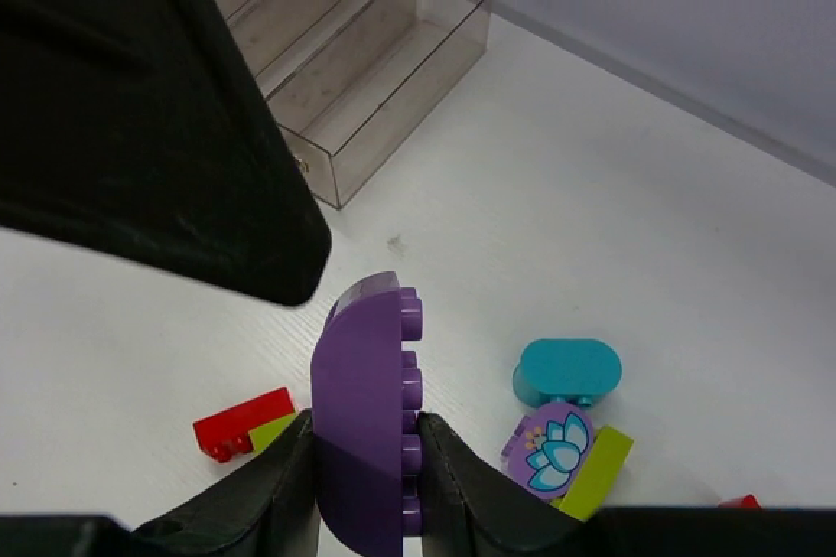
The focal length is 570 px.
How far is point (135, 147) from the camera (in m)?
0.07
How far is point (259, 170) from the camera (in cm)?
7.5
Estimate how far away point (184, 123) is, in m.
0.07
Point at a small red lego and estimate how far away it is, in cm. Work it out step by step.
Pixel: (221, 433)
Endpoints: (199, 447), (294, 407)
Size in the image = √((294 − 199)² + (447 − 407)²) = 103 px
Real size ≈ 6.3 cm
Depth = focal length × real size ÷ size in the image = 570 × 6.3 ÷ 103 = 34.9 cm
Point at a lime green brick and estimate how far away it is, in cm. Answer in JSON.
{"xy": [584, 498], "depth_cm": 32.2}
